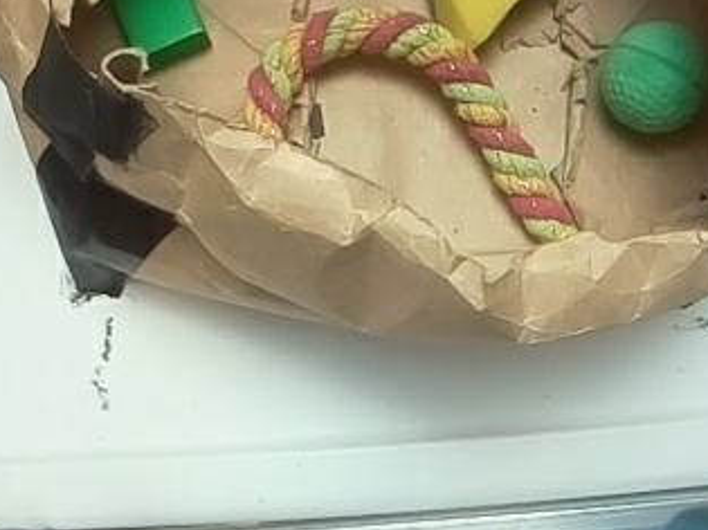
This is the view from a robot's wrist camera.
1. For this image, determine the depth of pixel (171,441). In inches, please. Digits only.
11.4
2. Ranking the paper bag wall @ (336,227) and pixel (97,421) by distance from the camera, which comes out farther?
pixel (97,421)
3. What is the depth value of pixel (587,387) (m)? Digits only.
0.292
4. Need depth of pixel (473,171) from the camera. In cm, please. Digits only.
30.0
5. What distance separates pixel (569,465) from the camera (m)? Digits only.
0.288
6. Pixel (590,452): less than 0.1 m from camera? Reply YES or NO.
NO
